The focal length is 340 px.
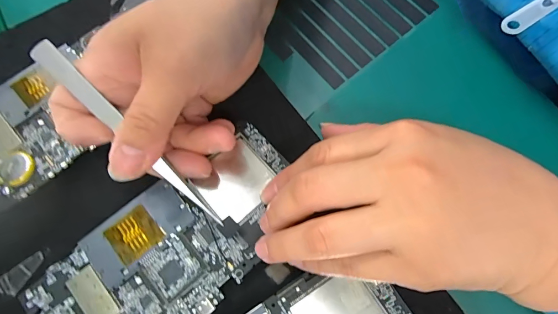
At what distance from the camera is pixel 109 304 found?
0.175 m

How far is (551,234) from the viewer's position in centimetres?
13.4

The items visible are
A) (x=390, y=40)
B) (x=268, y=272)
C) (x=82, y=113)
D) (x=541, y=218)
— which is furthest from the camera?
(x=390, y=40)

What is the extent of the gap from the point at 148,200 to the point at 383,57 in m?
0.175

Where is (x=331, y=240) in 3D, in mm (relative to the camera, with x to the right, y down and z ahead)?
(22, 36, 145)

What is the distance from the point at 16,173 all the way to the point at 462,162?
0.772 ft

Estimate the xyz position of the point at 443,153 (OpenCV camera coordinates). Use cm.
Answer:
(6.8, -0.1, 14.1)

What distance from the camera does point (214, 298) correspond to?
0.180 m

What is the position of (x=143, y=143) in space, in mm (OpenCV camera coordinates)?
(-64, -6, 161)

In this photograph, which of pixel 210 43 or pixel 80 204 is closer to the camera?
pixel 210 43

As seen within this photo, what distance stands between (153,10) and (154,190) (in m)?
0.095

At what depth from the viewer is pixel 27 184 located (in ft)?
0.646

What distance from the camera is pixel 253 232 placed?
0.192 meters

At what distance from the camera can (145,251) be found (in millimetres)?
185

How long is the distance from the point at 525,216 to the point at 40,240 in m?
0.244

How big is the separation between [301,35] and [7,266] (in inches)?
9.07

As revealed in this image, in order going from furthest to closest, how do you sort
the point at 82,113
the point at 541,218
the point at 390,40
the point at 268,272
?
the point at 390,40
the point at 268,272
the point at 82,113
the point at 541,218

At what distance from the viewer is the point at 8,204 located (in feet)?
0.634

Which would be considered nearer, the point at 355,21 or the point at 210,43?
the point at 210,43

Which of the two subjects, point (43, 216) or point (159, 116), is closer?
point (159, 116)

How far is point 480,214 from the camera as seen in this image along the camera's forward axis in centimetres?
13.7

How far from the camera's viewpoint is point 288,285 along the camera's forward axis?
0.596 ft

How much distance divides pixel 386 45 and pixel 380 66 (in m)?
0.016
